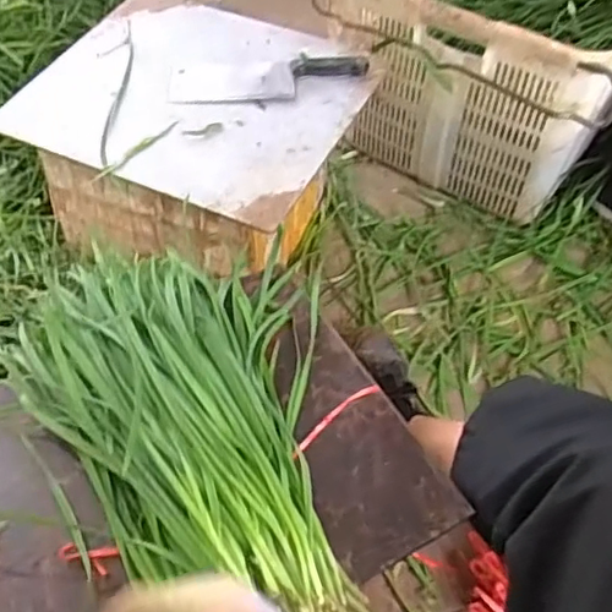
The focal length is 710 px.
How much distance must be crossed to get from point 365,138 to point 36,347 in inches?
30.15

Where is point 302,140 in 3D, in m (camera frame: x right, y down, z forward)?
(-0.006, -0.219, 0.951)

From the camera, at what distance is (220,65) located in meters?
1.06

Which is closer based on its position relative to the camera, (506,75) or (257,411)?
(257,411)

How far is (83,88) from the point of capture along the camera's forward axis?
1.02m

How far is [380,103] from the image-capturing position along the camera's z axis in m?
1.22

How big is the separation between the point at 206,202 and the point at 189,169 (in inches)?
2.38

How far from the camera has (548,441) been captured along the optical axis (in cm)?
61.2

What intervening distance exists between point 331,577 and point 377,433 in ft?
0.59

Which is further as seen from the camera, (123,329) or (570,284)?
(570,284)

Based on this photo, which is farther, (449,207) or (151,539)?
(449,207)

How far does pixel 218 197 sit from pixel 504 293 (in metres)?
0.54

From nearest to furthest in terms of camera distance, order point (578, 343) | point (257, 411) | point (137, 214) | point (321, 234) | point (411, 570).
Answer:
point (257, 411), point (411, 570), point (137, 214), point (578, 343), point (321, 234)

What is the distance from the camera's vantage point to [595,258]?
1208mm

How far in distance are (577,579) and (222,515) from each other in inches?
10.92

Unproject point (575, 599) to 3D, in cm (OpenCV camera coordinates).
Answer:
(19.1, 20.8, 50.6)

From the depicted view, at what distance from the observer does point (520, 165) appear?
1.13 metres

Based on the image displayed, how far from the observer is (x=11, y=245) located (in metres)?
1.17

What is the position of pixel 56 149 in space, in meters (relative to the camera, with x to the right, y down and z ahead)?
(-0.335, -0.209, 0.944)

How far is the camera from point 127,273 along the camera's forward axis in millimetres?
795

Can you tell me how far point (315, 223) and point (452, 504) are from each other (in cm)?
66.4

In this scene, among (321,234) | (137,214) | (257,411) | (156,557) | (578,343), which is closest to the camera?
(156,557)

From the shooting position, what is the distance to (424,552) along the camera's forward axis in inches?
36.23
